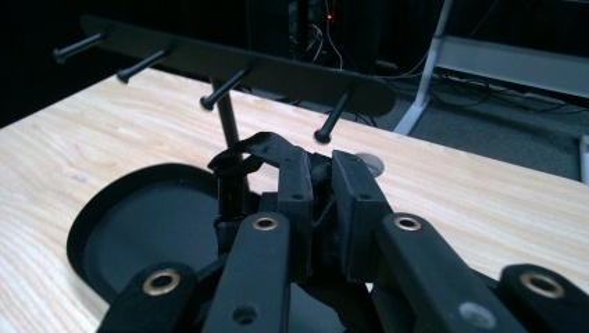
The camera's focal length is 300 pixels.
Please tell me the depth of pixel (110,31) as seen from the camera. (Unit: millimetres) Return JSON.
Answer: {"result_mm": 225}
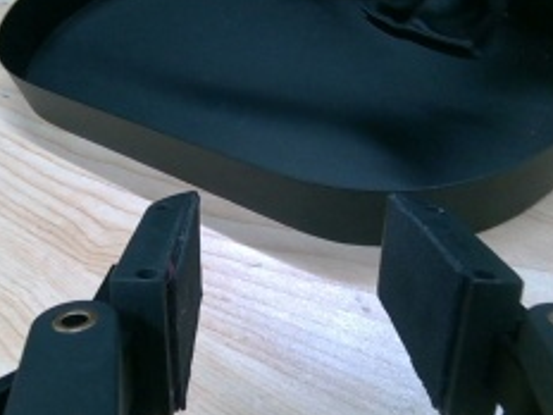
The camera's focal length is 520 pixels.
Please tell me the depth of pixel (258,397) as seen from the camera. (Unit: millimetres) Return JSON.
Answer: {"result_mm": 153}
